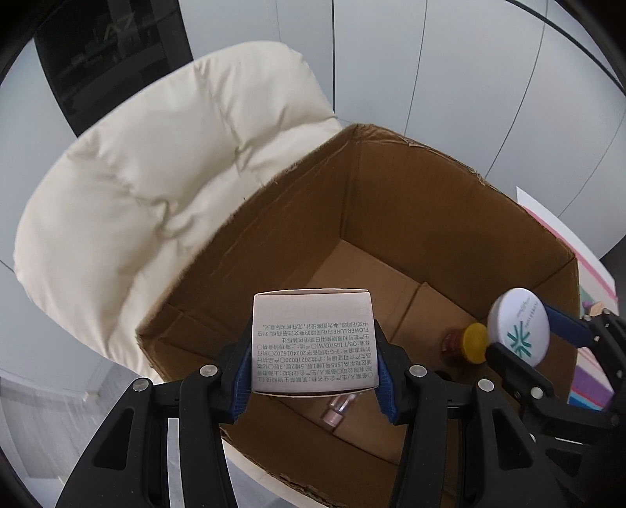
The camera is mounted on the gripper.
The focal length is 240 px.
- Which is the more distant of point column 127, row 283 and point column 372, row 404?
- Measured from the camera, the farther of point column 127, row 283 and point column 372, row 404 is point column 372, row 404.
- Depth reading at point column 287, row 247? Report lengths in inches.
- Point column 287, row 247 sits 10.3 in from the camera.
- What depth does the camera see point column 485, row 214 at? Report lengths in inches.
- The depth of point column 485, row 214 is 7.8 in.
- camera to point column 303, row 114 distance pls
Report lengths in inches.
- The picture puts point column 303, row 114 at a depth of 12.6 in.
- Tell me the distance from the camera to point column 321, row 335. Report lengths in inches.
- The distance between the lens and point column 321, row 335 is 3.6 in.
